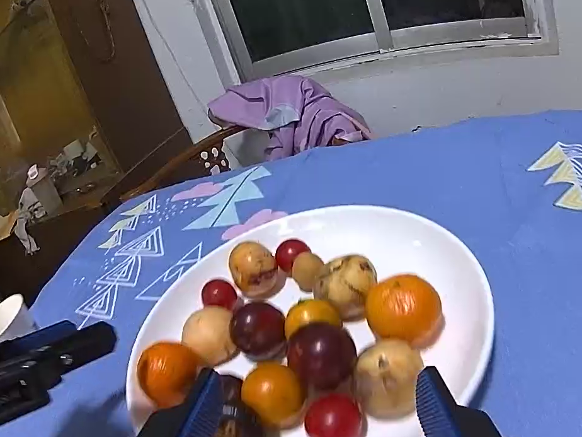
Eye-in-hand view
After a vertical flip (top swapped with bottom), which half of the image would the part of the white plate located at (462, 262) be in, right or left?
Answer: right
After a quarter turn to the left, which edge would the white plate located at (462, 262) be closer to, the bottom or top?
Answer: top
